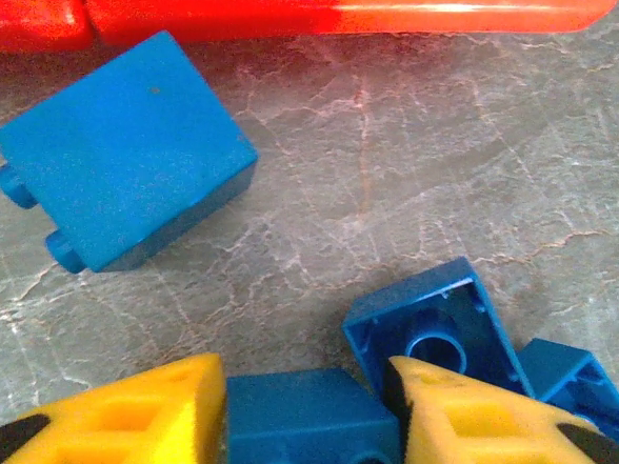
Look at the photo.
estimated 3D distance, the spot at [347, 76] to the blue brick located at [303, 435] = 9.5 centimetres
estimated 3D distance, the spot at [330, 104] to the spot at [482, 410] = 8.6 centimetres
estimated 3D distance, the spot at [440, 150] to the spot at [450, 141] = 0.4 centimetres
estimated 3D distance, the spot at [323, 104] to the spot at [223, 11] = 4.4 centimetres
